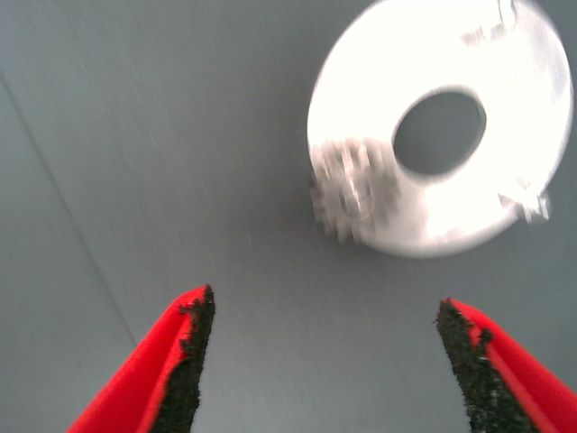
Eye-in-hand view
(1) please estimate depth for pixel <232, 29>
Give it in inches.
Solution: About 6.3 inches.
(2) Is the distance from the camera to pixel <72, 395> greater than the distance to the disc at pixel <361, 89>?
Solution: Yes
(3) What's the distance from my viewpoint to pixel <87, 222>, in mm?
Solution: Approximately 193 millimetres.
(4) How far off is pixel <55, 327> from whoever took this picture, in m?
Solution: Approximately 0.221 metres.
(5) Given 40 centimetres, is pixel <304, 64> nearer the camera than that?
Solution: Yes
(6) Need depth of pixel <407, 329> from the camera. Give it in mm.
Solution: It's 235 millimetres away.
